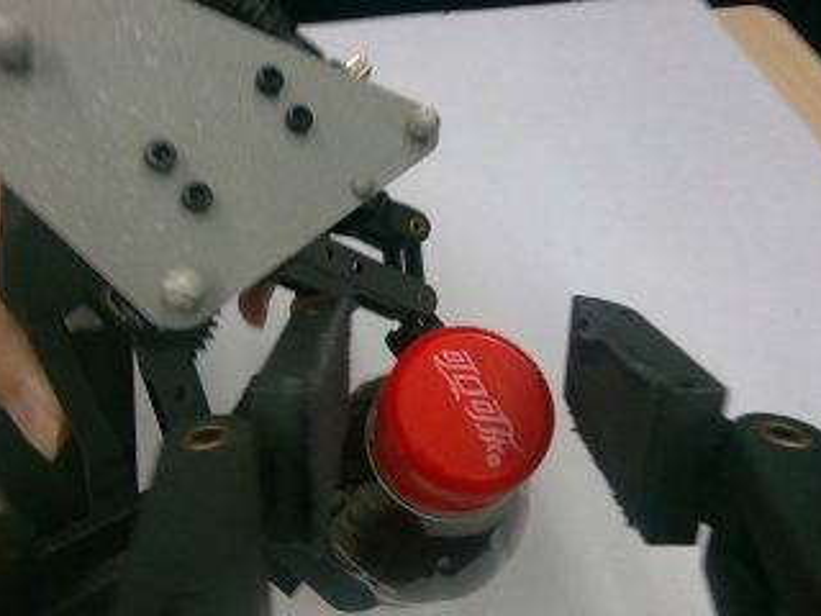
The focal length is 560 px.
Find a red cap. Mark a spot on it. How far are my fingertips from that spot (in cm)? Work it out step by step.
Where the fingertips would meet: at (453, 340), depth ≈ 11.2 cm
Red cap: at (465, 411), depth ≈ 9.8 cm
Forward = object depth − fingertip depth = 9.8 − 11.2 = -1.4 cm
Right of the fingertips ≈ 0.1 cm
Down from the fingertips ≈ 1.2 cm
Total distance = √(forward² + right² + down²) = √((-1.4)² + 0.1² + 1.2²) = 1.8 cm
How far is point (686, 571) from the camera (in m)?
0.261
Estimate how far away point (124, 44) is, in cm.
6.5
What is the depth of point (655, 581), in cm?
25.8
